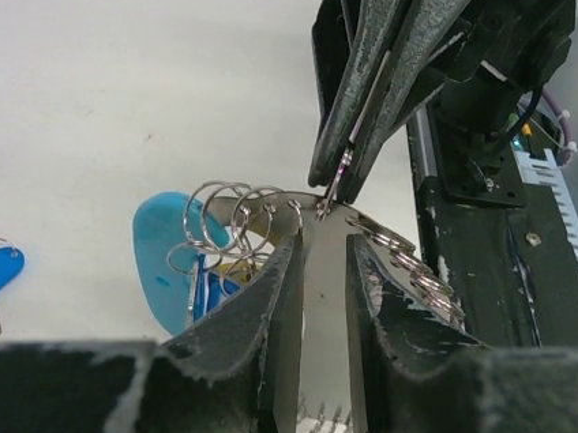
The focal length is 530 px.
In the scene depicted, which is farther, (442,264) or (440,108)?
(440,108)

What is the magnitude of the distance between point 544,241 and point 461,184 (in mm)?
76

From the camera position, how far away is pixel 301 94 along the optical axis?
461 mm

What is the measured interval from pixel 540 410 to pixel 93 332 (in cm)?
30.7

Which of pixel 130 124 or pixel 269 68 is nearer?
pixel 130 124

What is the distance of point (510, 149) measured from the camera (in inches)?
17.53

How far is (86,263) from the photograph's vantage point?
0.33 meters

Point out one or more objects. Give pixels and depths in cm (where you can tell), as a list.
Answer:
- keyring (228,225)
- tabletop (92,55): 44.8 cm

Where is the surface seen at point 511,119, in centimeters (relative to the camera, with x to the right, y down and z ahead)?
(20.1, -8.7, 46.0)

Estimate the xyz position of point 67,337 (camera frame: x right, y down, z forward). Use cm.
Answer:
(-12.0, 6.5, 30.4)

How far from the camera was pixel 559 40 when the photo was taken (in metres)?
0.35

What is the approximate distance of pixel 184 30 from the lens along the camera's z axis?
49.0 centimetres

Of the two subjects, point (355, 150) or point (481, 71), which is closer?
point (355, 150)

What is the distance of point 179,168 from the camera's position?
389 mm

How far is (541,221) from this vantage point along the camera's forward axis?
406 millimetres

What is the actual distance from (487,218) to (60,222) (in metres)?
0.30

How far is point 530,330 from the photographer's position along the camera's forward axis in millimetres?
347

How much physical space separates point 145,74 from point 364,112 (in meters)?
0.35
